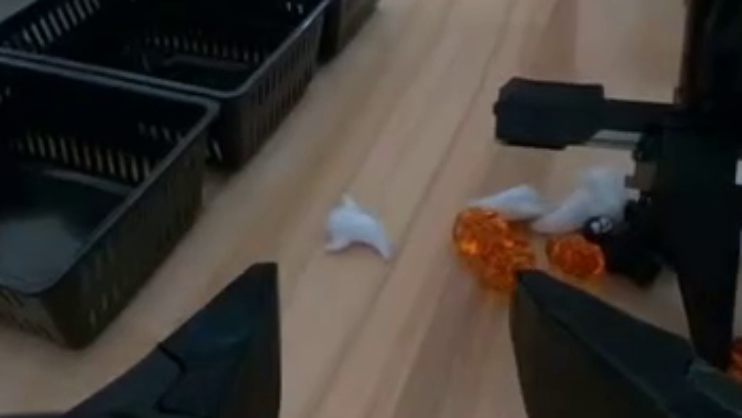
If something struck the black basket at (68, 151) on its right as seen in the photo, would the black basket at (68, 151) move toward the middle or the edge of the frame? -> the edge
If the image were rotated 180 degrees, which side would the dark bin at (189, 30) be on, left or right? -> right
